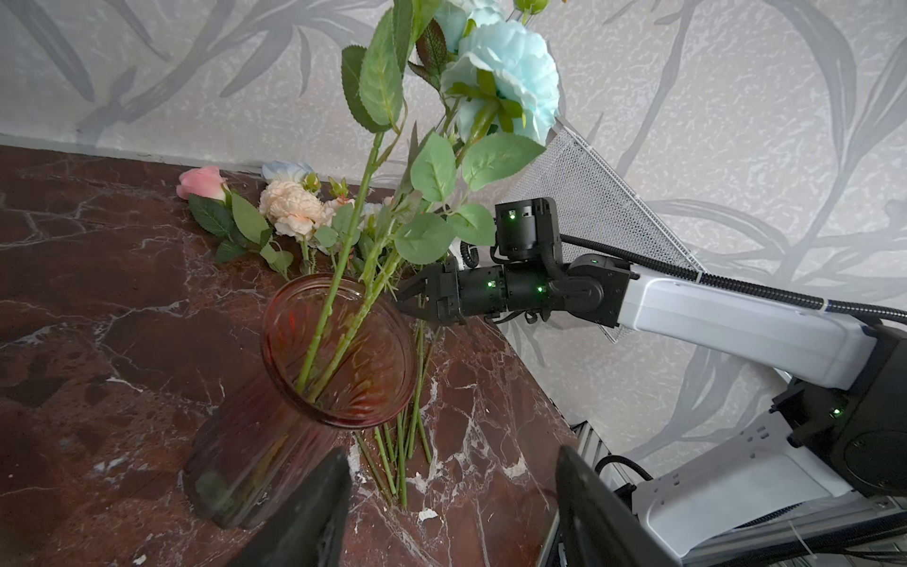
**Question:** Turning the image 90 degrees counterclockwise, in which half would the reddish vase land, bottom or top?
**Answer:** bottom

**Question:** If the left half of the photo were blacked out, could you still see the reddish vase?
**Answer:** no

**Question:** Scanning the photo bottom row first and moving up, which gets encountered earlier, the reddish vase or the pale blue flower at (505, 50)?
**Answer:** the reddish vase

